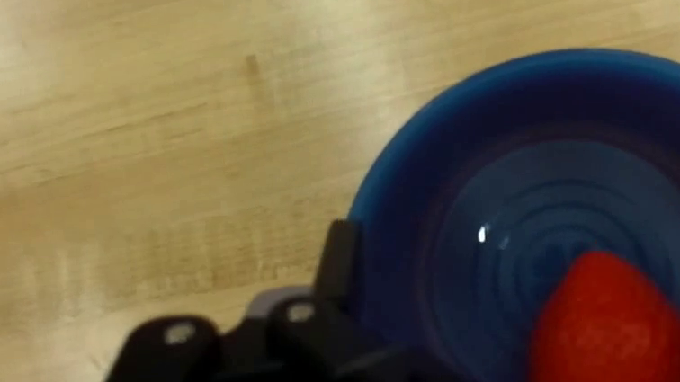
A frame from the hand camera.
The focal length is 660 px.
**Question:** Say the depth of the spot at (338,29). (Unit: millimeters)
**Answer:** I'd say 227mm.

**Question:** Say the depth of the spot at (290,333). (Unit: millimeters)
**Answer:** I'd say 110mm.

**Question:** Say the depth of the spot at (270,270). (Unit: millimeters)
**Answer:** I'd say 235mm.

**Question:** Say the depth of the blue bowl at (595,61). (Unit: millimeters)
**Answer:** I'd say 150mm.

